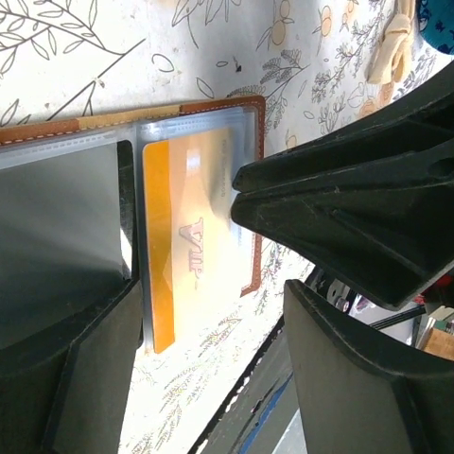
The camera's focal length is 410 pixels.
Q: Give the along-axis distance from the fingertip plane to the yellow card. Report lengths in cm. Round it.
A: Approx. 2 cm
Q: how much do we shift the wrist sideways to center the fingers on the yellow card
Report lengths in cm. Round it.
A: Left: 1 cm
